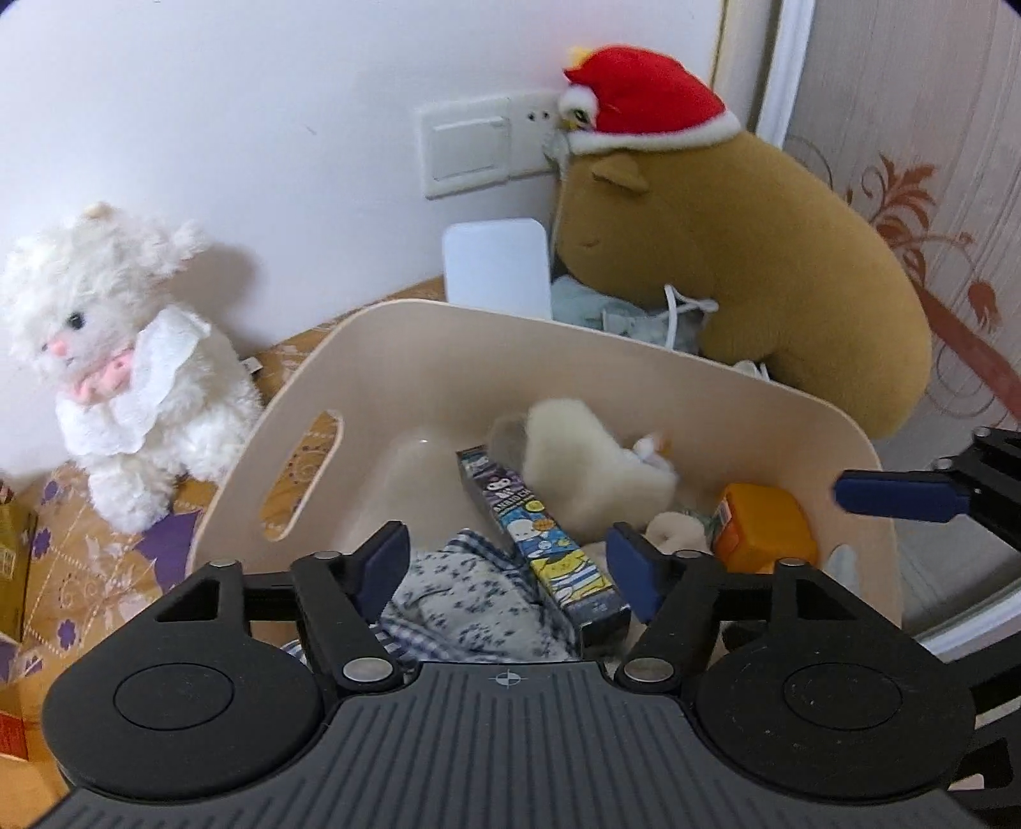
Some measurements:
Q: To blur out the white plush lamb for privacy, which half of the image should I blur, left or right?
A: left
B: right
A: A
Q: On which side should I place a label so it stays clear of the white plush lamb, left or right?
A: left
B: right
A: B
